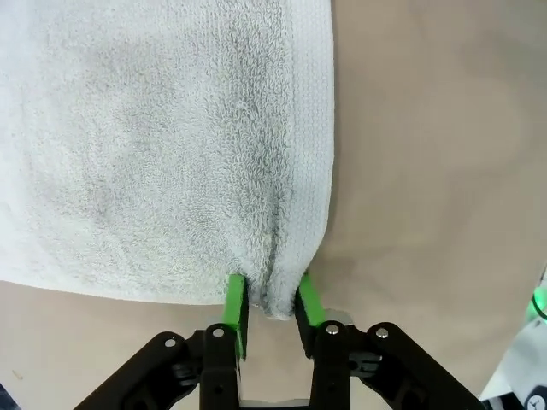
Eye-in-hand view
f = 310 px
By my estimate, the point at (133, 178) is 0.140 m from the camera.
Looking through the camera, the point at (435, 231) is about 0.139 m away.
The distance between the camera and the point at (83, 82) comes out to 0.124 m.
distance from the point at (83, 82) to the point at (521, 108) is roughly 0.218 m
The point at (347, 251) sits 0.146 m from the camera.
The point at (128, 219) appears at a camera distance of 0.148 m.
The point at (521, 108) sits 0.112 m from the camera.
